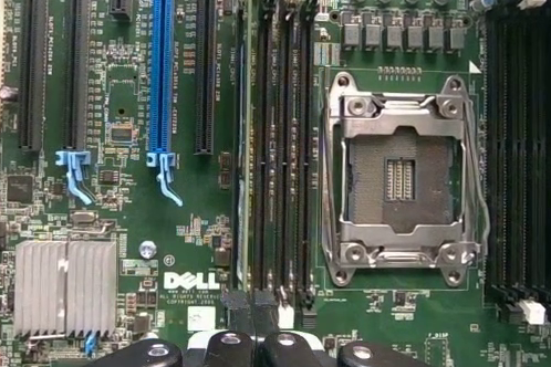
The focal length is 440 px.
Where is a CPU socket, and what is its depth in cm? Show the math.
Pixel: (396, 172)
Edges: (399, 94), (399, 268)
Size in the image = 268 - 94 = 174 px
True size ≈ 8.4 cm
Depth = focal length · true size / size in the image = 440 · 8.4 / 174 = 21.2 cm
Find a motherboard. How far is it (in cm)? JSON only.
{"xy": [124, 92], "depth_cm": 21.2}
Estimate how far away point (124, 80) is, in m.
0.212
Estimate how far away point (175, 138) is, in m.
0.212
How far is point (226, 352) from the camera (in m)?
0.093
